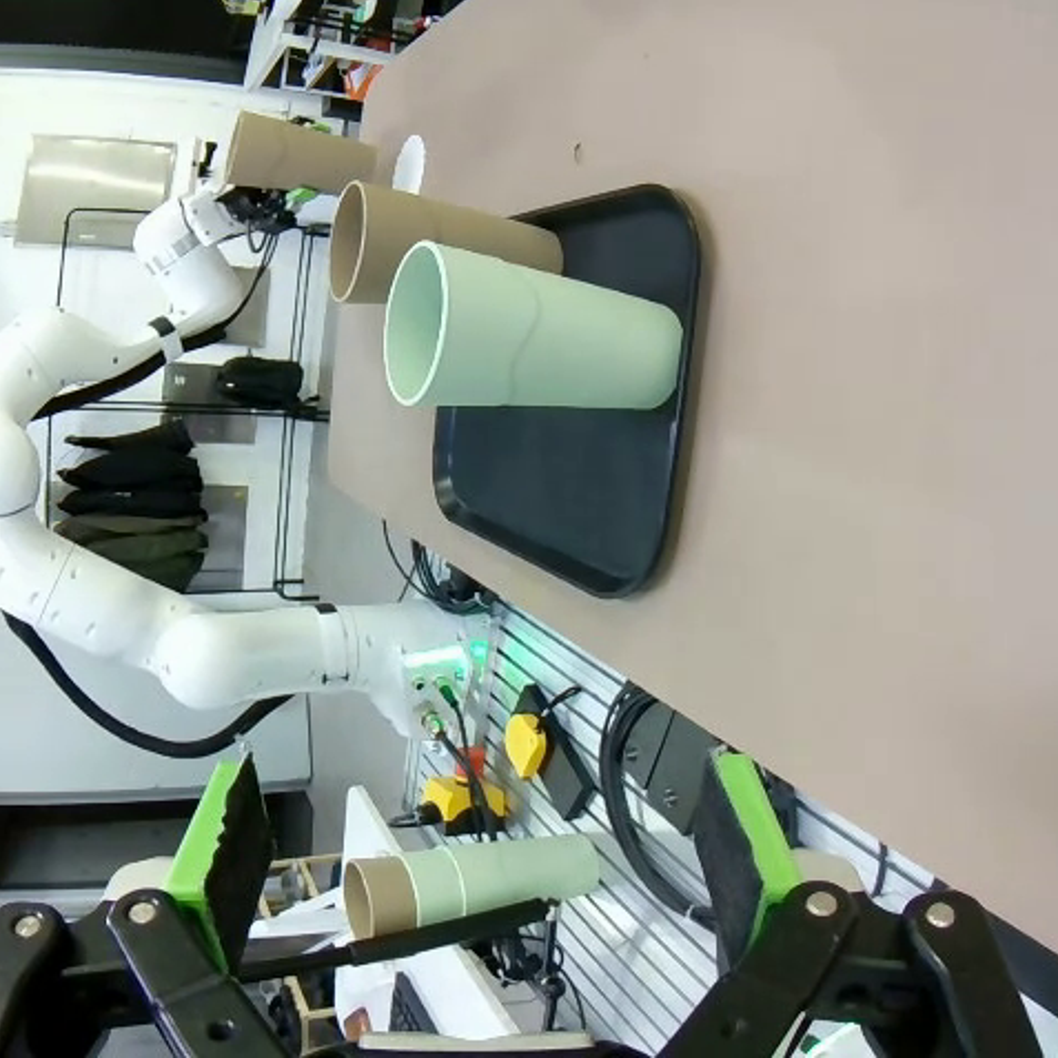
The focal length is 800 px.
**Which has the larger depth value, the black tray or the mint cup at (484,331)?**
The black tray.

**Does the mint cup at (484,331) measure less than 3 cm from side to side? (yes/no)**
No.

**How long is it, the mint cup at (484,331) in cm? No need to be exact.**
17 cm.

